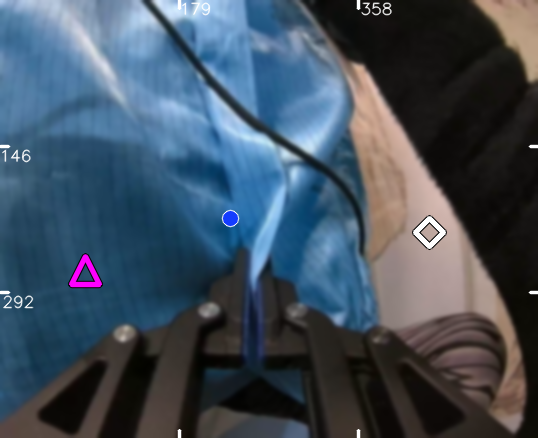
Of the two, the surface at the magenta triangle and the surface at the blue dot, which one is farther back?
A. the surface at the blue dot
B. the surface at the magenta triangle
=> A.
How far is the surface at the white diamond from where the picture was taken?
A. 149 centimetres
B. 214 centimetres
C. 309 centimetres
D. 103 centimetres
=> D.
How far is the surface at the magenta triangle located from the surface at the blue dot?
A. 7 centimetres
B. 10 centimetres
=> A.
